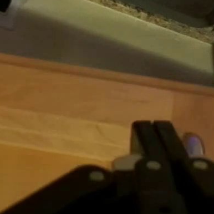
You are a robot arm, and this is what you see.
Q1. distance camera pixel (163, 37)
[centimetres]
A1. Approximately 86.1 centimetres.

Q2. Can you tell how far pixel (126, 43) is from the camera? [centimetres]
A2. Around 81.8 centimetres.

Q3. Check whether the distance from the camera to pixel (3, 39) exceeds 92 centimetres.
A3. No.

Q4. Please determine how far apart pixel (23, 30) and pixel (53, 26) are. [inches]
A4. Straight line: 2.4 inches.

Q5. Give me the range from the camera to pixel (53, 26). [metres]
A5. Around 0.764 metres.

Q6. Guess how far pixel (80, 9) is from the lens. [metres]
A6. About 0.801 metres from the camera.

